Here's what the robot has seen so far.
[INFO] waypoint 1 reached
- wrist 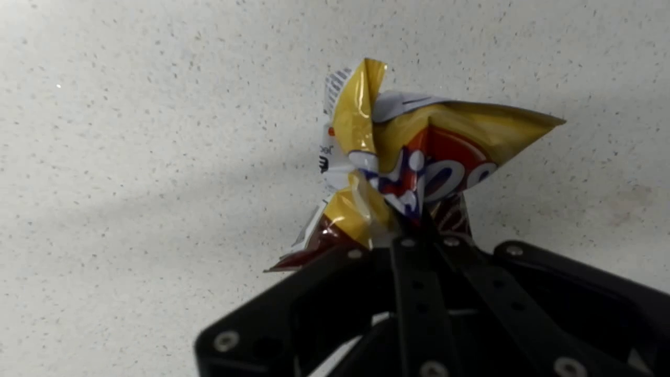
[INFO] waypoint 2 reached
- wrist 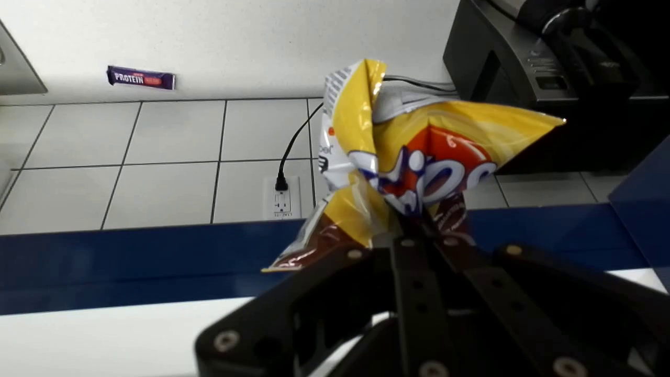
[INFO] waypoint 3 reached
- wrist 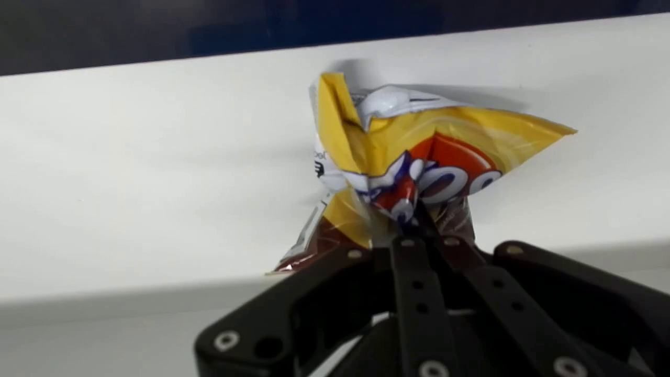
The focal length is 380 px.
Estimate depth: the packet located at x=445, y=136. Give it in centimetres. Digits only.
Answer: 14.7
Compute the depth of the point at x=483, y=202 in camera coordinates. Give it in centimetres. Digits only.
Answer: 26.1
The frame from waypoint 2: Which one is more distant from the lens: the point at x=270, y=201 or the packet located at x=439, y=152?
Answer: point at x=270, y=201
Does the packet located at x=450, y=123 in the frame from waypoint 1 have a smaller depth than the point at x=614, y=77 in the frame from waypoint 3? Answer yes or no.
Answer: Yes
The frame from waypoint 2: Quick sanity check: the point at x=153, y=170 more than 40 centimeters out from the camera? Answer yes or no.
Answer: Yes
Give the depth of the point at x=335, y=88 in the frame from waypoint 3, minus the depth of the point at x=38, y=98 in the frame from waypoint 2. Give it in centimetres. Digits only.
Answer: -75.5
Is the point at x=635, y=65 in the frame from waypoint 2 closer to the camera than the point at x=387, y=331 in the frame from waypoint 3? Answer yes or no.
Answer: No
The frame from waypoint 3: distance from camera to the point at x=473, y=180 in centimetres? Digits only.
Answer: 15.5
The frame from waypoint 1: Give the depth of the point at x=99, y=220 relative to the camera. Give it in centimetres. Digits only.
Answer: 29.1
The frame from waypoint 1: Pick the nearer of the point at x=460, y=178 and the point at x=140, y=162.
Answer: point at x=460, y=178
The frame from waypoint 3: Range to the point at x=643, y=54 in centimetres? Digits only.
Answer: 16.4
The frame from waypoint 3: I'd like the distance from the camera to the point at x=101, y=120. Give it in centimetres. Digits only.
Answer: 17.2
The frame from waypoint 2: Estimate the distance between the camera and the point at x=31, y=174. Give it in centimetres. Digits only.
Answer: 80.1
